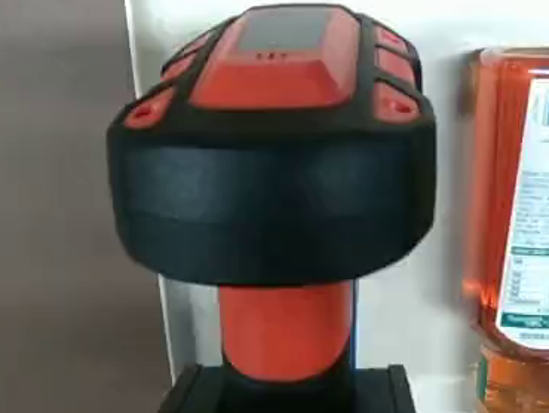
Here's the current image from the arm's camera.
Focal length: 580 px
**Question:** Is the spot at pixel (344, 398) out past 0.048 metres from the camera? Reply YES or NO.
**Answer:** YES

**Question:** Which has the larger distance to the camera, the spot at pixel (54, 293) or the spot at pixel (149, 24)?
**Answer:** the spot at pixel (54, 293)

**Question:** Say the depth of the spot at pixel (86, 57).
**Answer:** 0.289 metres

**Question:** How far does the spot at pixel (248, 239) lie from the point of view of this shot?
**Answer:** 0.085 metres

